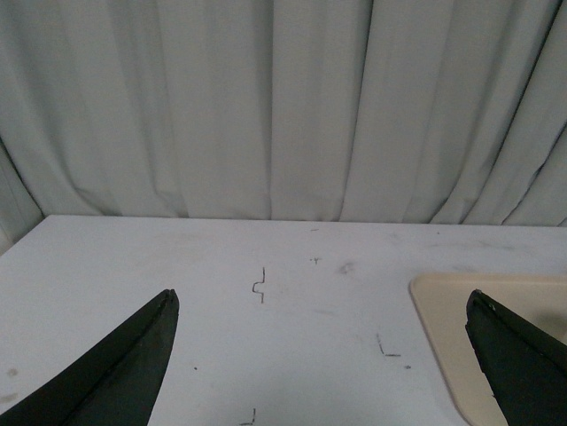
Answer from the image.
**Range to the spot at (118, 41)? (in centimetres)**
44.2 cm

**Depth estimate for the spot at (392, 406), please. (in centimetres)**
34.1 cm

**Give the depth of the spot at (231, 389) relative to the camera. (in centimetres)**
35.5 cm

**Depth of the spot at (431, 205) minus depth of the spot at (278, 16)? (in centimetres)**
18.5 cm

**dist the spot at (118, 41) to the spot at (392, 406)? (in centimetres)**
52.2 cm

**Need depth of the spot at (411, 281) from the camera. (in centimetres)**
48.9 cm

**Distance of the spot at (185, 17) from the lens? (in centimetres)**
42.5 cm

